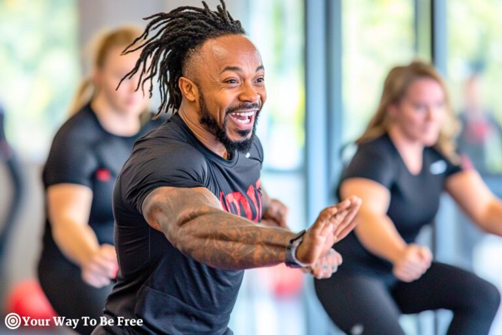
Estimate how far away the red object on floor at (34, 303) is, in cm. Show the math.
Edges: (6, 310), (53, 310)
True size ≈ 27.5 cm
Size in the image = 53 − 6 = 47 px
Focal length ≈ 1500 px
Depth = focal length × true size / size in the image = 1500 × 27.5 / 47 = 877.7 cm
